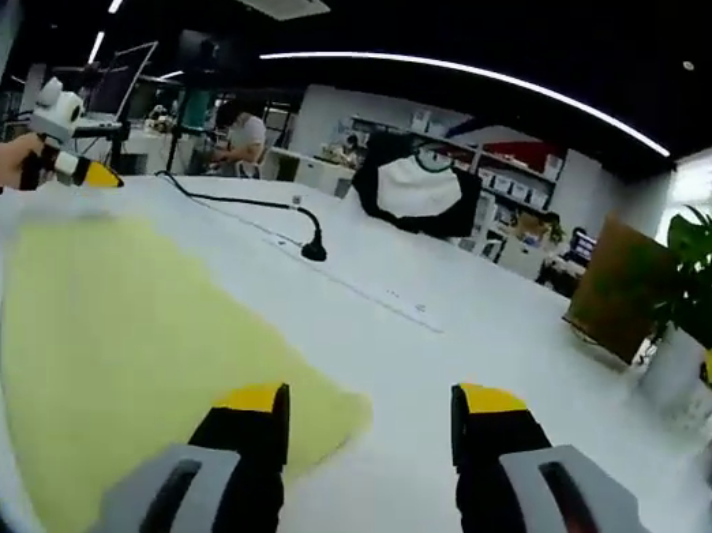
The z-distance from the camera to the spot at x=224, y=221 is 44.3 cm.
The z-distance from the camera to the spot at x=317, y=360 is 21.6 cm.
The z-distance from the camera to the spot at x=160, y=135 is 154.9 cm.
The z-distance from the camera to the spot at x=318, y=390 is 18.4 cm.
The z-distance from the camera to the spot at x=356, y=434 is 15.8 cm.
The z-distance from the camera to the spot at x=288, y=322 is 25.2 cm.
